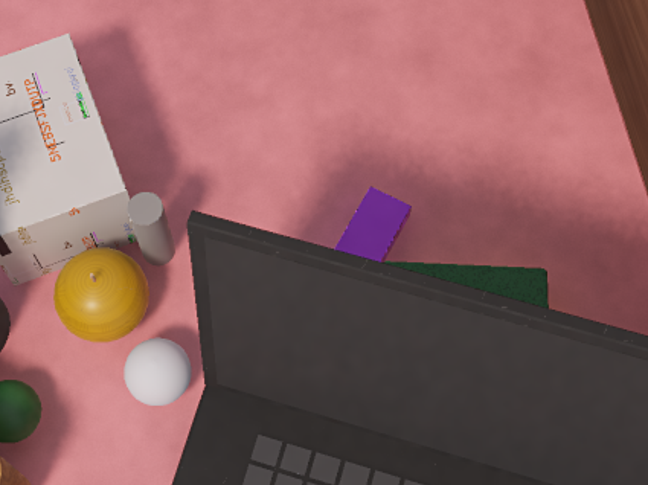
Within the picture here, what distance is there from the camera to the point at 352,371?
69.2 centimetres

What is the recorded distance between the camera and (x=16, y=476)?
0.721 meters

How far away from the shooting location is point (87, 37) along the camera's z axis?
887 mm

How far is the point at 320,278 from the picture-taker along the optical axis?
0.603 m

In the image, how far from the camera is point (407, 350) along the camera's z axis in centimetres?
64.6

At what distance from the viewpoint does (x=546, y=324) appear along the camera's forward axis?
578 millimetres
